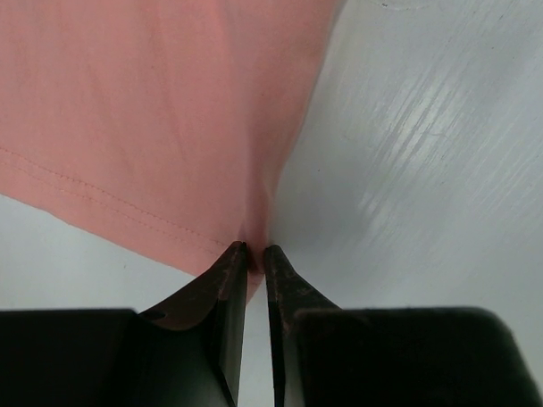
The surface at [146, 269] and the surface at [77, 219] sit about 4 cm from each other.
Between the surface at [492, 17] and the surface at [532, 361], the lens is nearest to the surface at [492, 17].
A string stretched from the surface at [492, 17] to the surface at [532, 361] would measure 15 cm.
Of the surface at [146, 269] and the surface at [145, 143], the one nearer the lens is the surface at [145, 143].
The surface at [77, 219] sits 16 cm from the camera.
From the lens, the surface at [23, 157] is about 15 cm away.
